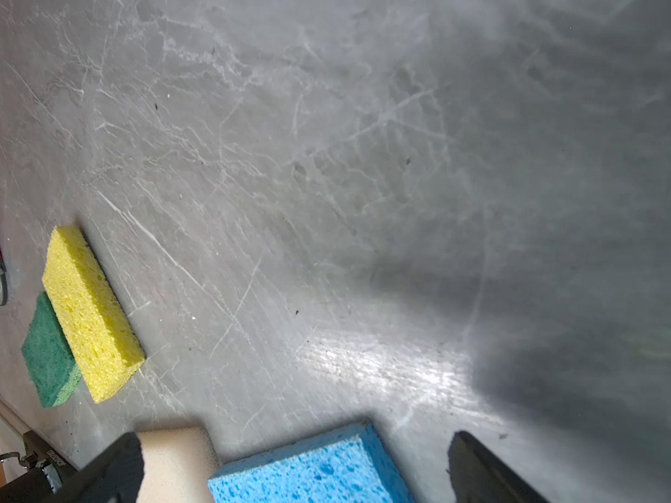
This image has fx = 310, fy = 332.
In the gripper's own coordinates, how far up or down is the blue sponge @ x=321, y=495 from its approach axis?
Move 0.063 metres down.
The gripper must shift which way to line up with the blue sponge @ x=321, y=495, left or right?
Right, I think.
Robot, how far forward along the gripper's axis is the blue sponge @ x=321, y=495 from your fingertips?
Approximately 0.024 metres.
